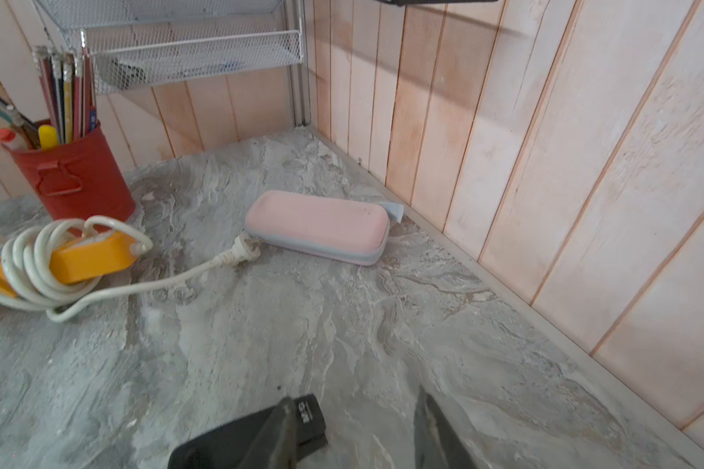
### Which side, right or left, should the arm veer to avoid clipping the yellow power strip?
right

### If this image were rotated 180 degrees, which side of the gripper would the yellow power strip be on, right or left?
right

